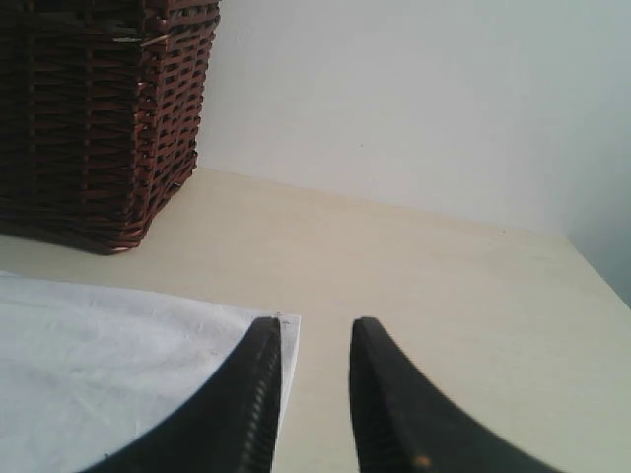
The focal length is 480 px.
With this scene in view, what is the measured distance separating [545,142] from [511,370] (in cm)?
35.1

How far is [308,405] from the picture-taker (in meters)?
0.342

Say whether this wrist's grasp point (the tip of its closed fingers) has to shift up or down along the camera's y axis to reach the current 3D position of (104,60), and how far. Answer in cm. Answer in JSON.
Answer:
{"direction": "up", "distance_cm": 15.2}

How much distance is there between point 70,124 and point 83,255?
0.121 meters

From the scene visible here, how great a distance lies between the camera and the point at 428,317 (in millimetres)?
471

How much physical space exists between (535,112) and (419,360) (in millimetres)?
390

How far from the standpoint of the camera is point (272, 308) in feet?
1.418

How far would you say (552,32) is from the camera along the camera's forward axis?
1.908 feet

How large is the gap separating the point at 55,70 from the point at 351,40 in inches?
13.48

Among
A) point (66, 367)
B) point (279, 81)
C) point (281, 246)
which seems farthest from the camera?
point (279, 81)

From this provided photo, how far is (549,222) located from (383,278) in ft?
1.098

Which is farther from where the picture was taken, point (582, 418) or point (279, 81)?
point (279, 81)

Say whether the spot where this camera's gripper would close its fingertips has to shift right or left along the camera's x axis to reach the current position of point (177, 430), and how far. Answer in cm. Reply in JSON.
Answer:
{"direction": "left", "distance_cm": 1.9}

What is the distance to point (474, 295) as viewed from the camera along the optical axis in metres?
0.527

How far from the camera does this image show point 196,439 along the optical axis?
2.69 inches

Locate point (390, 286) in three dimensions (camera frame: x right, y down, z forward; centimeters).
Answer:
(8.0, 7.2, 50.9)

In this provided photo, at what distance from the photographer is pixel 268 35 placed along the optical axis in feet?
1.954

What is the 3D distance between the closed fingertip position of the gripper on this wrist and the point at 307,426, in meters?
0.233

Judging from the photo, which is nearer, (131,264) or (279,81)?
(131,264)

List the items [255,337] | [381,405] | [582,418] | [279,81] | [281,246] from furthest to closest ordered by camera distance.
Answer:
[279,81]
[281,246]
[582,418]
[255,337]
[381,405]

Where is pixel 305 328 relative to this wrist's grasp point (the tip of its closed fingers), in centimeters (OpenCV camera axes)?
(-0.7, 6.4, 29.7)

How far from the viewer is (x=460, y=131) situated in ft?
2.124

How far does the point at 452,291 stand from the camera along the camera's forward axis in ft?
1.725

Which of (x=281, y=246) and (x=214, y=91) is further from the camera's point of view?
(x=214, y=91)

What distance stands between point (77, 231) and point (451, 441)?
456 millimetres

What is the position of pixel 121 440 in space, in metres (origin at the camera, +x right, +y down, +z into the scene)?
(-0.110, 0.128, 0.281)

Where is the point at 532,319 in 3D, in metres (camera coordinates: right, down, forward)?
(0.226, 0.106, 0.506)
